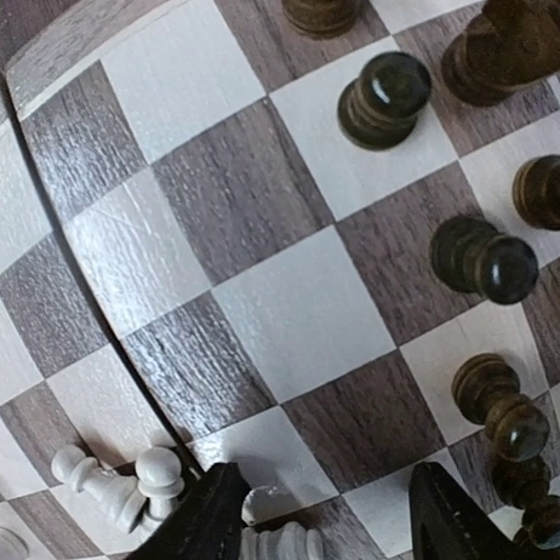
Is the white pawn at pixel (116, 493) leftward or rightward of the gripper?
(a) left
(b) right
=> (a) left
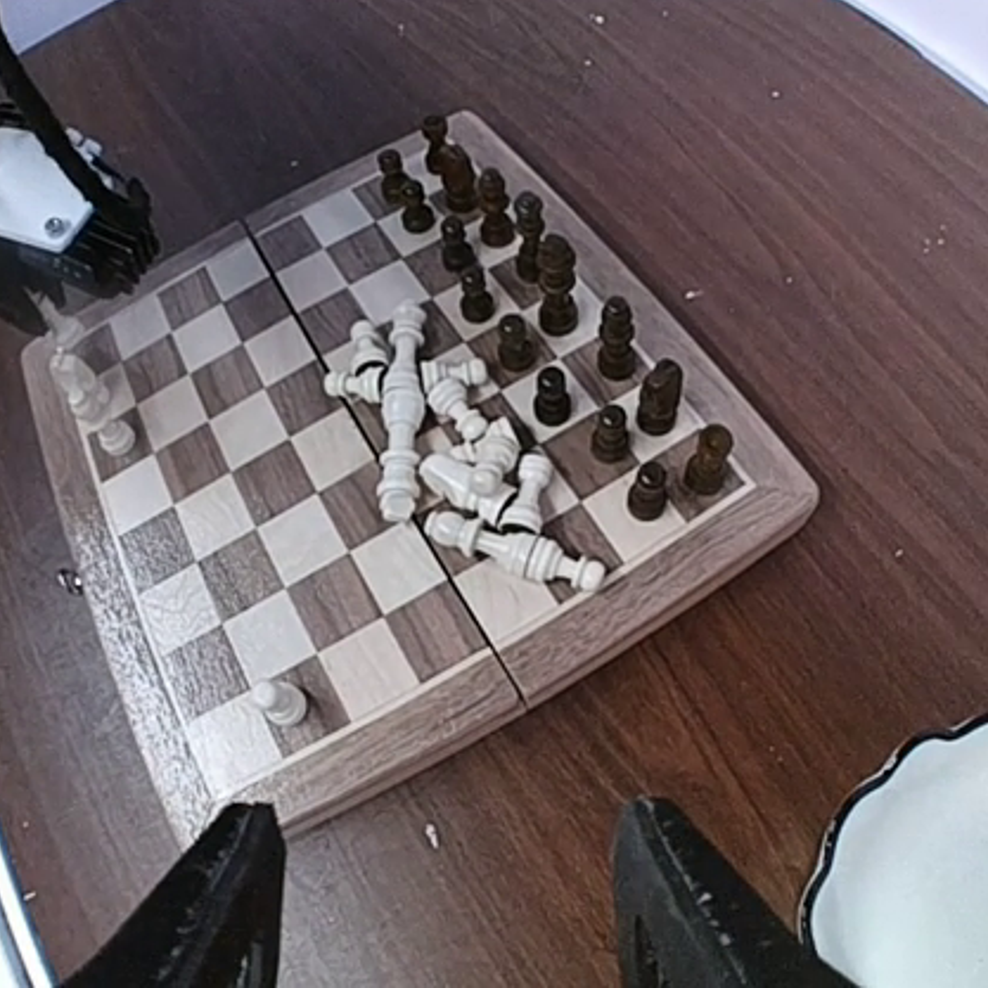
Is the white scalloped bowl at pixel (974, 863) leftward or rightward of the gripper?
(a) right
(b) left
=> (a) right
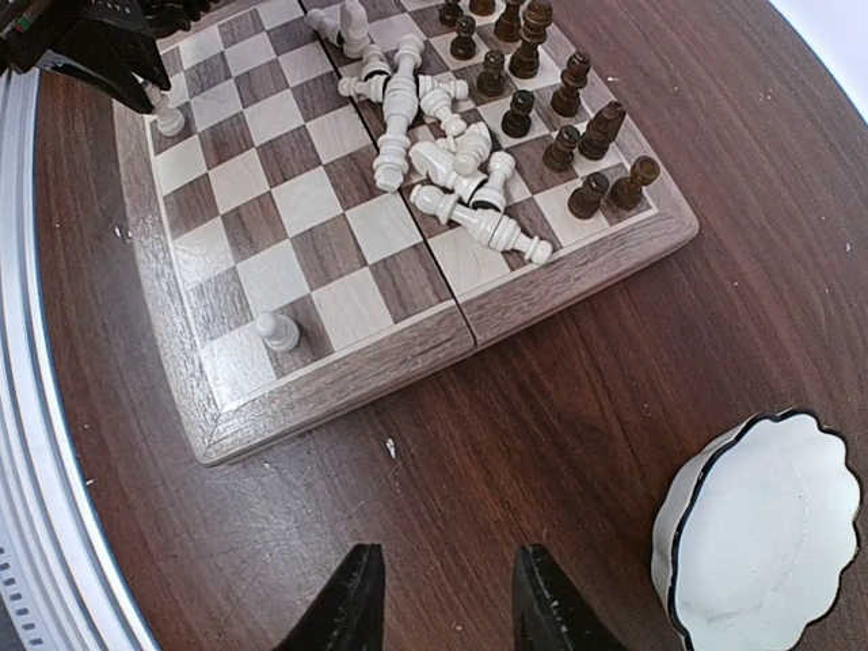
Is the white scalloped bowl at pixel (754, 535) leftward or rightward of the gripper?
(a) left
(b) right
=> (b) right
